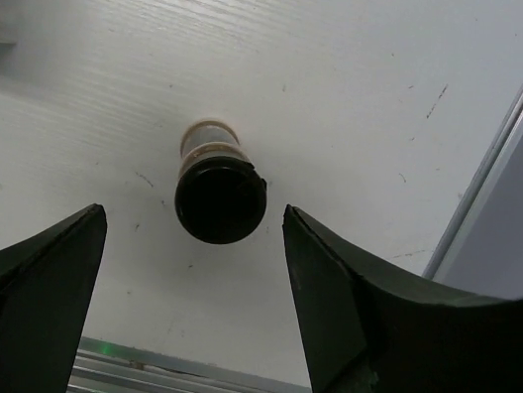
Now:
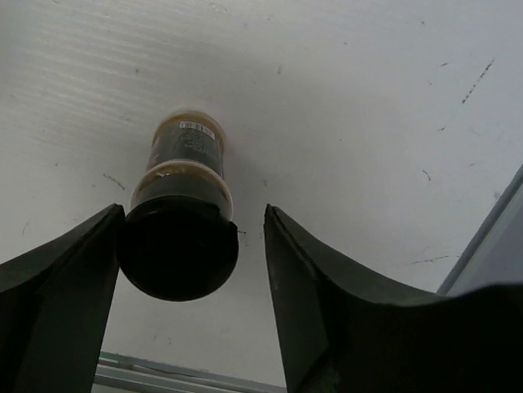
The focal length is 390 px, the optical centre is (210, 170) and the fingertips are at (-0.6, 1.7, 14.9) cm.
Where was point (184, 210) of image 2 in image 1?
[227, 167]
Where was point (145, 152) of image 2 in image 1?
[173, 153]
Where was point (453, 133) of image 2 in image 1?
[420, 142]
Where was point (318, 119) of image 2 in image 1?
[314, 129]
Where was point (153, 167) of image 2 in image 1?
[191, 150]
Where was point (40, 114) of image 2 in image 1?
[87, 120]
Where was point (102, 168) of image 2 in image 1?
[135, 167]
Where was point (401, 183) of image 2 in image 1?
[382, 184]
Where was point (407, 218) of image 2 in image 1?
[388, 216]
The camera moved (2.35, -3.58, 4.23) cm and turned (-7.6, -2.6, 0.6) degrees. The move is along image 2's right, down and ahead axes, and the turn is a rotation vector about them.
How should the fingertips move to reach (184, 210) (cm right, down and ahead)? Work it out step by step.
In image 1: (227, 167)
Lens distortion: small
Without the rotation = (227, 167) rotated by (7.6, 2.6, -0.6) degrees = (245, 115)
Shift in y = 115 - 210 = -95 px
Pixels from centre = 115 - 170 = -55 px
Depth = (focal length * move down - pixels from centre * move ahead) / shift = (390 * (-3.58) - (-55) * 4.23) / (-95) = (-1396.2 - (-232.65)) / (-95) = -1163.55 / (-95) = 12.2 cm
Right of the camera = (x - centre x) * depth / focal length = (184 - 210) * 12.2 / 390 = -0.8 cm
Down from the camera = (y - centre y) * depth / focal length = (210 - 170) * 12.2 / 390 = 1.3 cm
From the fingertips = (right, down, depth) - fingertips = (-0.8, 1.3, 12.2) - (-0.6, 1.7, 14.9) = (-0.2, -0.4, -2.7) cm
Between the fingers? no
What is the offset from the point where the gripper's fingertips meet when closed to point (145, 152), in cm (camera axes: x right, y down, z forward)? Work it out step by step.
In image 1: (173, 153)
Lens distortion: small
Without the rotation = (173, 153) rotated by (7.6, 2.6, -0.6) degrees = (190, 101)
Shift in y = 101 - 152 = -51 px
Pixels from centre = 101 - 170 = -69 px
Depth = (focal length * move down - pixels from centre * move ahead) / shift = (390 * (-3.58) - (-69) * 4.23) / (-51) = (-1396.2 - (-291.87)) / (-51) = -1104.33 / (-51) = 21.7 cm
Right of the camera = (x - centre x) * depth / focal length = (145 - 210) * 21.7 / 390 = -3.6 cm
Down from the camera = (y - centre y) * depth / focal length = (152 - 170) * 21.7 / 390 = -1.0 cm
From the fingertips = (right, down, depth) - fingertips = (-3.6, -1.0, 21.7) - (-0.6, 1.7, 14.9) = (-3.0, -2.7, 6.8) cm
Between the fingers? no
